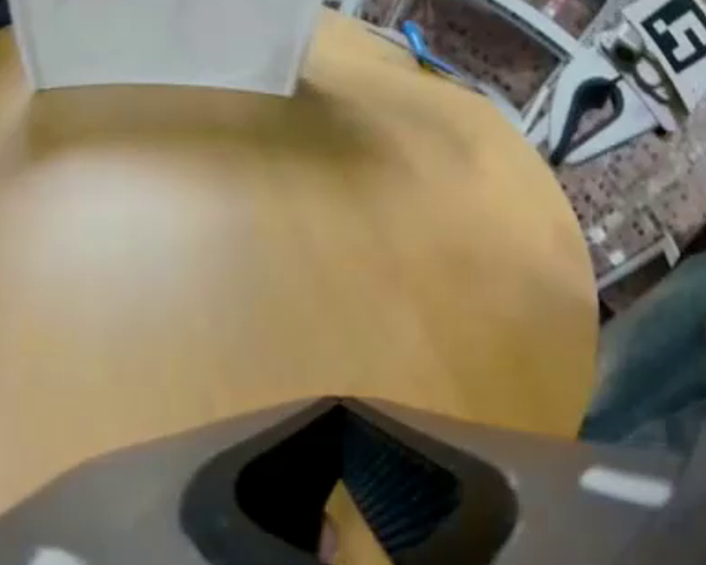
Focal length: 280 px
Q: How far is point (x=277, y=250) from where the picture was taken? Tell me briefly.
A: Approximately 0.142 m.
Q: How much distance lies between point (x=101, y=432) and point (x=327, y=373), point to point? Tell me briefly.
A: They're about 0.100 m apart.
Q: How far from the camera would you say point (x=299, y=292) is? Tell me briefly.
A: Roughly 0.136 m.
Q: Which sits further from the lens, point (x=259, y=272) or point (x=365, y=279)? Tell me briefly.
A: I'd go with point (x=365, y=279).
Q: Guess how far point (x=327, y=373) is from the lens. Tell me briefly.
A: I'd estimate 0.125 m.
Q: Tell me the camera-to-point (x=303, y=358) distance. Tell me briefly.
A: Maybe 0.122 m.
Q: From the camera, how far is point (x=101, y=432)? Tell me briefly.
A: The depth is 0.076 m.
